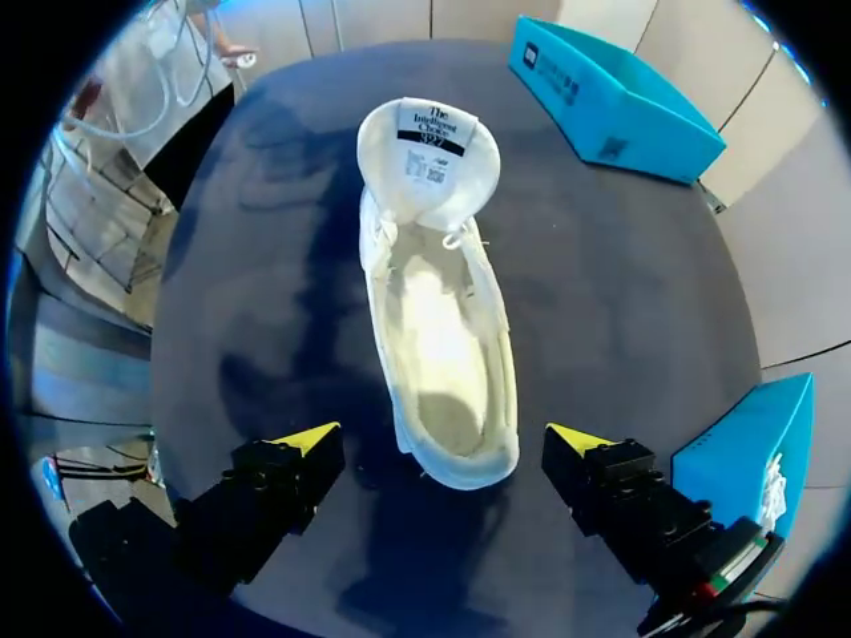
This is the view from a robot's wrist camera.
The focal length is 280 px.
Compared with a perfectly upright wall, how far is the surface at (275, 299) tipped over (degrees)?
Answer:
90
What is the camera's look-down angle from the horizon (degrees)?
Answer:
74
